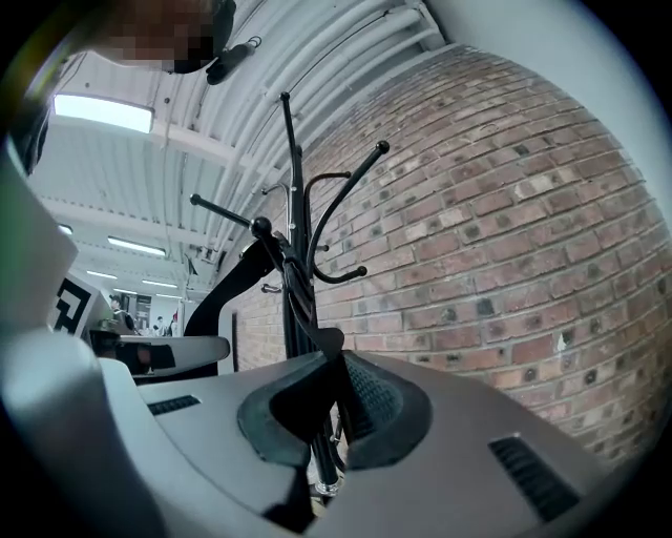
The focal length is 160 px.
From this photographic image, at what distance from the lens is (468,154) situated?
32.4cm

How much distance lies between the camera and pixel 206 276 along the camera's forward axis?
3.22 meters

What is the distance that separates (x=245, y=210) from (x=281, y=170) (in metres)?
0.67

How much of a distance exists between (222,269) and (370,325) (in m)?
3.32

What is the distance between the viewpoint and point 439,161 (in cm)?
38.6

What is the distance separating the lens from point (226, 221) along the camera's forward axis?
163.4 cm

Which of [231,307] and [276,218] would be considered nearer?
[276,218]

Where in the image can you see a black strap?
[295,282]

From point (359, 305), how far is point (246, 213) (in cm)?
182.7

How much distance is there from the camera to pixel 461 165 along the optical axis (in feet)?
1.11

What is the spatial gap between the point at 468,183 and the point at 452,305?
32.8 cm

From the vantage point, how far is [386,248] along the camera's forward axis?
47.3 cm

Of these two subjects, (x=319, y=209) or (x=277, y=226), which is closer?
(x=319, y=209)

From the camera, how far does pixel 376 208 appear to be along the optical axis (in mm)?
523

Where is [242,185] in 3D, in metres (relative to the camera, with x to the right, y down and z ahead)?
(-0.900, -0.777, 1.228)

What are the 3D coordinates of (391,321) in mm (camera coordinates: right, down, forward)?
(146, 146, 425)

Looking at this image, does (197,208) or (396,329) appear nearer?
(396,329)

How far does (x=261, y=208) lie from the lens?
1.46 m
